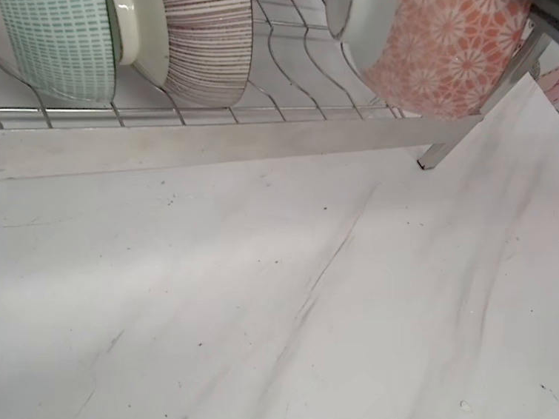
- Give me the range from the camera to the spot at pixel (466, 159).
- 524 millimetres
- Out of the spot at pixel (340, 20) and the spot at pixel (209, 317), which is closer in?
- The spot at pixel (340, 20)
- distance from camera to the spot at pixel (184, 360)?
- 259 millimetres
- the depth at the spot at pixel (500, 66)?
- 217 millimetres
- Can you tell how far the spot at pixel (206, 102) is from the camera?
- 299 millimetres
